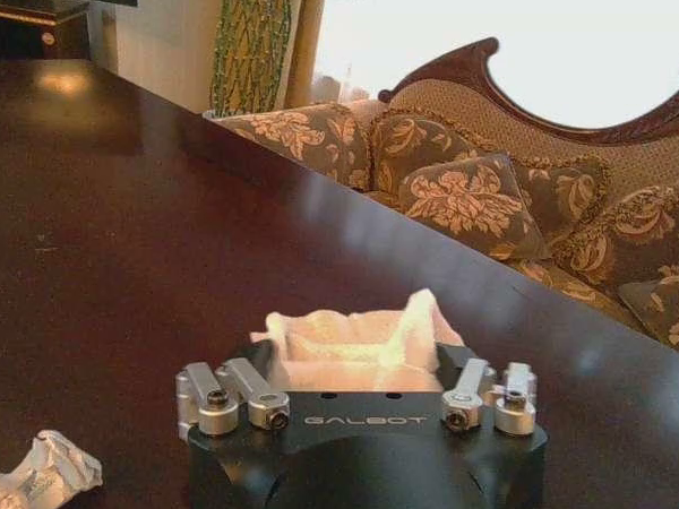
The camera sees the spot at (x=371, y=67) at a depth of 234 cm.
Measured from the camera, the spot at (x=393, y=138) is 140 cm away.
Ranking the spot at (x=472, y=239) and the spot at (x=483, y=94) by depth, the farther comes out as the spot at (x=483, y=94).
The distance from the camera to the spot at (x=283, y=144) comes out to 119 cm.
